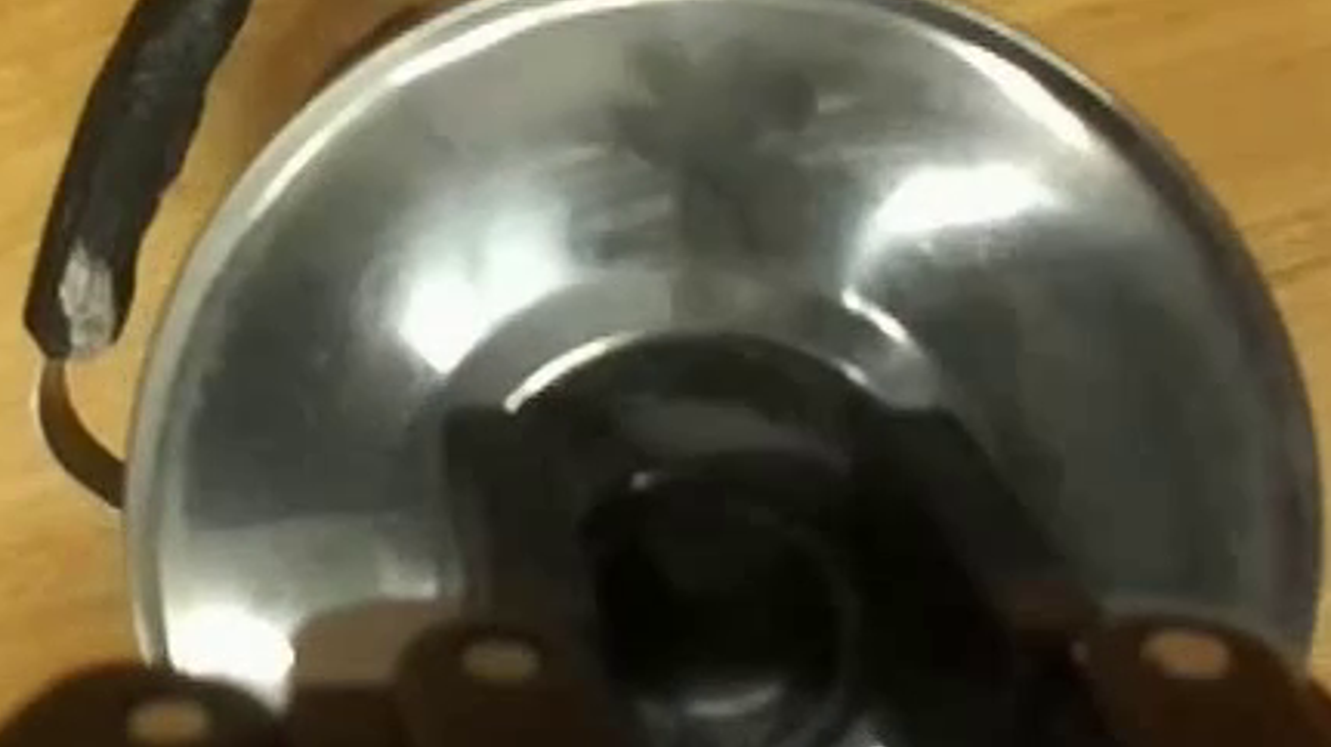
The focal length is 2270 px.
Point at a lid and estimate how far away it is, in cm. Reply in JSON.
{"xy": [687, 143], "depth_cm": 17.7}
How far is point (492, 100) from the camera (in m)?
0.18
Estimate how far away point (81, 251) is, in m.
0.31
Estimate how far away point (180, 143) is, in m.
0.31
